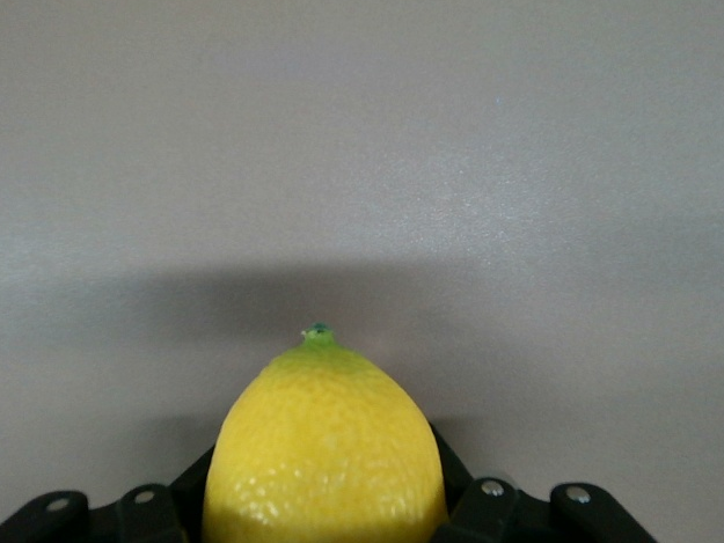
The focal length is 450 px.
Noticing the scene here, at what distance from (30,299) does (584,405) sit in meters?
0.218

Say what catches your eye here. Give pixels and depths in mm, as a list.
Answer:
- lemon (328, 459): 99 mm

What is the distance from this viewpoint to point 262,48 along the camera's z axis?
0.555ft

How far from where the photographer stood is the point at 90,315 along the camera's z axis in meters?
0.174

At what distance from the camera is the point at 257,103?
17.0cm

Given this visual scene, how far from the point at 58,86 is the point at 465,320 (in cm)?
18.0

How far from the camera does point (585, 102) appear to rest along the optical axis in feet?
0.543

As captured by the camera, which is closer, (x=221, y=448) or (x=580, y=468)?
(x=221, y=448)

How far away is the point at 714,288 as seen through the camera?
166 millimetres

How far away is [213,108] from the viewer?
17.0cm

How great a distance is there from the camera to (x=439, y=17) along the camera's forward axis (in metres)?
0.167

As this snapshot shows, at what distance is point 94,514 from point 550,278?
157 millimetres

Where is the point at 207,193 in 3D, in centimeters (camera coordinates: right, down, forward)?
(-5.9, -3.0, 17.1)

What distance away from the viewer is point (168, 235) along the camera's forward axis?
17.2 cm

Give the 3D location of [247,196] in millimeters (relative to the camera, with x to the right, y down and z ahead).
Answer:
(-44, -29, 171)

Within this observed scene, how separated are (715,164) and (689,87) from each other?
3.0cm

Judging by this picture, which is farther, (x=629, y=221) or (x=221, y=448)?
(x=629, y=221)
